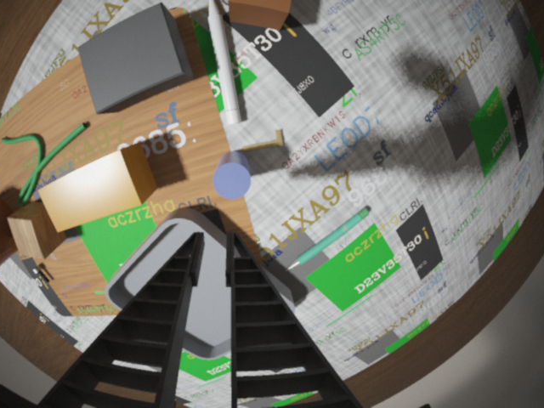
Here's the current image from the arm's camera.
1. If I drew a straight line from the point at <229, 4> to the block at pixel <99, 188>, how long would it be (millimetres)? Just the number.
170
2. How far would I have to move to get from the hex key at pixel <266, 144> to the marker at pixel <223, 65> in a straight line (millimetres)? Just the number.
75
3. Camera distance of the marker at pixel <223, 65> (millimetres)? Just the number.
162
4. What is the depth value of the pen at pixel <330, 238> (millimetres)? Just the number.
238
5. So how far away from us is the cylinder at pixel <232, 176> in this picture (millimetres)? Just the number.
161
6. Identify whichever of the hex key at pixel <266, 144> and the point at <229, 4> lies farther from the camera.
hex key at pixel <266, 144>
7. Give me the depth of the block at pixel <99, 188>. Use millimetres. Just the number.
155
